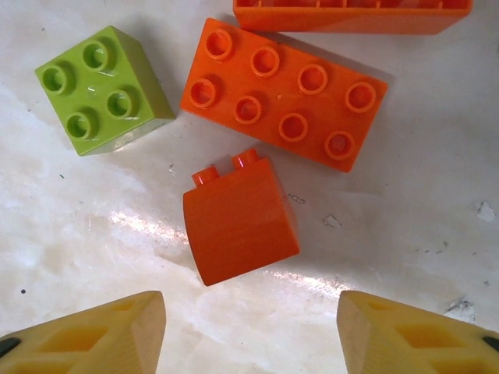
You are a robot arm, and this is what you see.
[request] If a reach ended at the small orange brick located at x=240, y=226 instead of the lime-green four-stud brick located at x=101, y=89, which way must the arm go to fix it, left or right?
[a] left
[b] right
[reply] a
[request] Moving a pointer rightward across the image, is the small orange brick located at x=240, y=226 reached after the lime-green four-stud brick located at x=101, y=89?
[a] no
[b] yes
[reply] b
[request] In pixel coordinates with the origin at the top-left and y increasing downward, which has the larger y value: the orange eight-stud brick located at x=284, y=105 or the small orange brick located at x=240, y=226?
[a] the orange eight-stud brick
[b] the small orange brick
[reply] b
